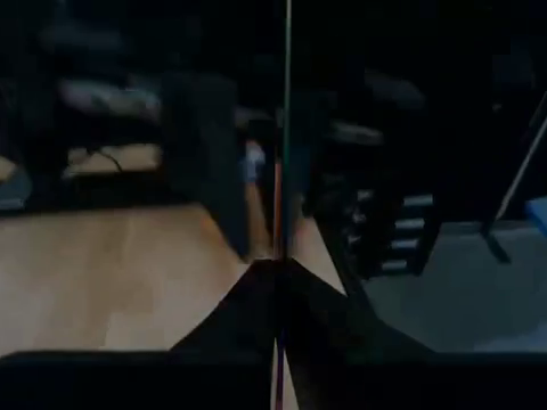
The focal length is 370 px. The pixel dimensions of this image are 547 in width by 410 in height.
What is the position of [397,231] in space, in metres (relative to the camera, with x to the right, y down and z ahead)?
(0.206, 0.045, 0.639)

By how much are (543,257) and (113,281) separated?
6.429 ft

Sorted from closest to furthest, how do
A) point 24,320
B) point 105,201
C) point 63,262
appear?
1. point 24,320
2. point 63,262
3. point 105,201

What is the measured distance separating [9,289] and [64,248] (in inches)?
3.09

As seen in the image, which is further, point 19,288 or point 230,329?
point 19,288

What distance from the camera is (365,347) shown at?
0.195 ft

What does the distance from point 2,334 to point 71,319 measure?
6.7cm

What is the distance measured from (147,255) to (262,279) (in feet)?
1.293

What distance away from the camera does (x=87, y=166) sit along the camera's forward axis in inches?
23.07

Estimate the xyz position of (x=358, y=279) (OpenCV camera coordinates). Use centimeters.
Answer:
(9.7, 8.6, 43.4)

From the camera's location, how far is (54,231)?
0.479 metres

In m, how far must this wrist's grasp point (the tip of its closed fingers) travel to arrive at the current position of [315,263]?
0.349

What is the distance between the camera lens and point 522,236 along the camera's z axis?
1908mm

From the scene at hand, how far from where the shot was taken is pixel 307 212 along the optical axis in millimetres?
534

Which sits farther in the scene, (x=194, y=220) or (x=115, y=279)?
(x=194, y=220)

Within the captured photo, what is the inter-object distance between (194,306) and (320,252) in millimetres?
171

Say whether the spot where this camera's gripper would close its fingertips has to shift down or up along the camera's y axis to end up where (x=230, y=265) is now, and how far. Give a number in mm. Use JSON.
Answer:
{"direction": "down", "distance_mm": 53}

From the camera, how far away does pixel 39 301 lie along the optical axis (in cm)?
38.4

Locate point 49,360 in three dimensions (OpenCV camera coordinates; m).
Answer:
(-0.021, 0.015, 0.033)

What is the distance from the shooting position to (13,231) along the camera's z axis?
18.65 inches

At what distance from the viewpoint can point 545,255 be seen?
1.789 m

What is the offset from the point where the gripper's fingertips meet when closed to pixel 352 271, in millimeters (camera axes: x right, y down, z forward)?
(92, 58, 333)

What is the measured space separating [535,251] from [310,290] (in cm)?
212.0

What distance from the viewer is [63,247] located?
0.453 m

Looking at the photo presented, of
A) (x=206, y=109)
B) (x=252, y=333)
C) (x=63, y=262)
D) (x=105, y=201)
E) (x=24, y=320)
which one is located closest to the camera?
(x=252, y=333)

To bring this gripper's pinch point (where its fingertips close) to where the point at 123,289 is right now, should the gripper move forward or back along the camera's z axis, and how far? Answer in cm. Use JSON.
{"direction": "forward", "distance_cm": 29.3}
